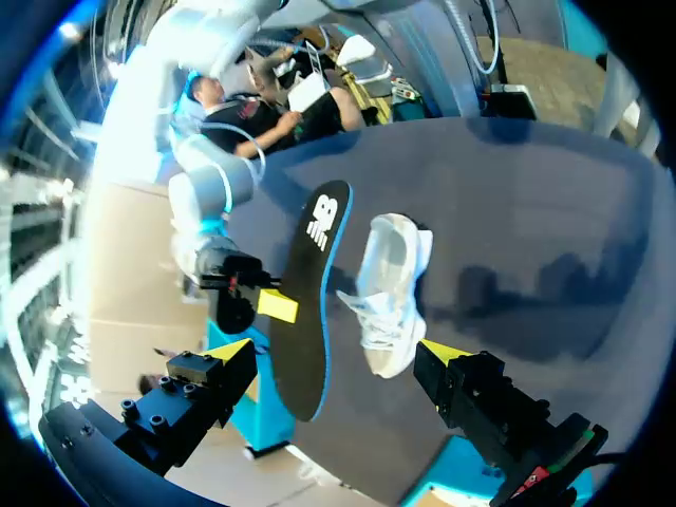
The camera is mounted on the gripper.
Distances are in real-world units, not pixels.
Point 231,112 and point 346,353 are 137 cm apart.
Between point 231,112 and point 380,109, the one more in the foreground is point 231,112.
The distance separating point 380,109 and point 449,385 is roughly 188 cm.
